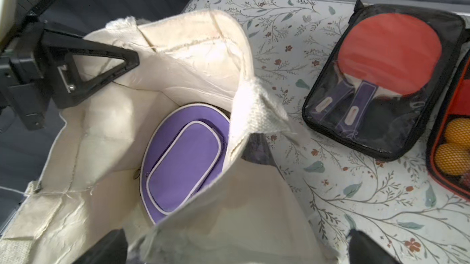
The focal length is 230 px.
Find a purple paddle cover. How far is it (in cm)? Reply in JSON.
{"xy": [182, 168], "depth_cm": 33.0}
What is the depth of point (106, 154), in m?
0.284
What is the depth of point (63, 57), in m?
0.207
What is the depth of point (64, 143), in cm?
25.6
